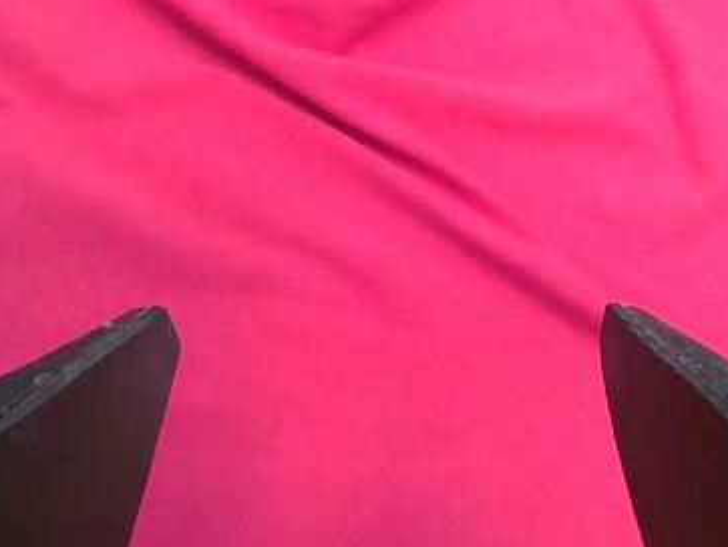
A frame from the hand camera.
Depth comparison between pixel [167, 330] and pixel [527, 541]: which is farther? Pixel [527, 541].
What is the direct line distance between pixel [690, 411] and pixel [527, 541]? Around 19.1 cm.
Depth of pixel [328, 43] from the viewer? Around 31.9 cm.
Estimate the distance that separates pixel [328, 43] and pixel [109, 282]. Around 13.0 cm.
How far back from the lens is pixel [692, 431]? Around 10.3 cm.
How far from the camera would you say pixel [690, 411] is? Around 10.4 cm.
From the camera's point of view, which is nearer: pixel [328, 7] or pixel [109, 282]? Pixel [109, 282].
